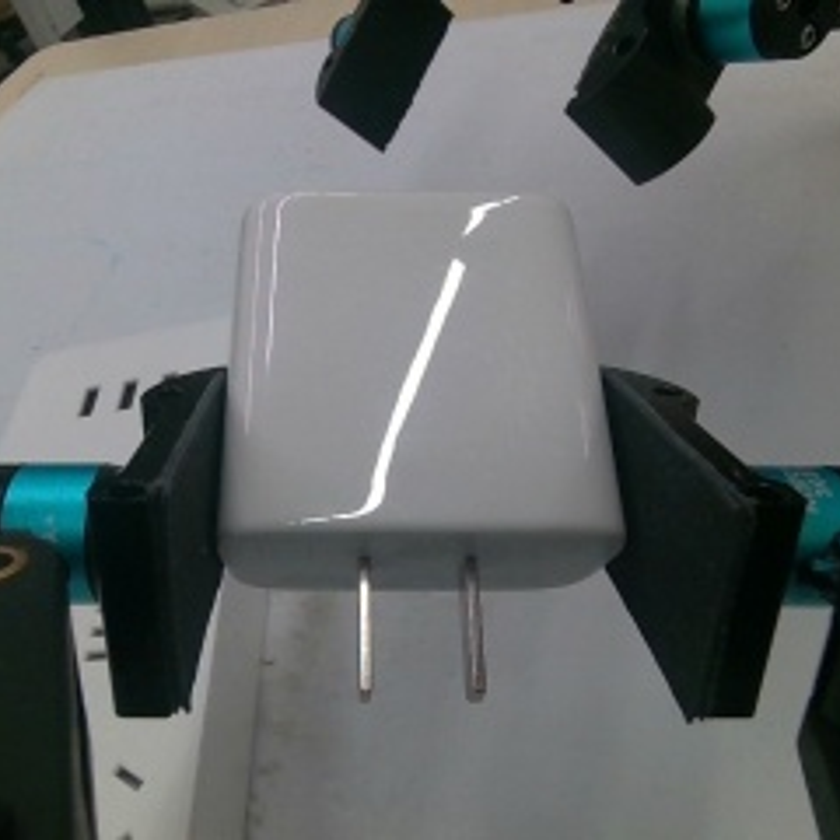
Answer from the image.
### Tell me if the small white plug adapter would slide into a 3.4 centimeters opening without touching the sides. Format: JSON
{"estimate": false}

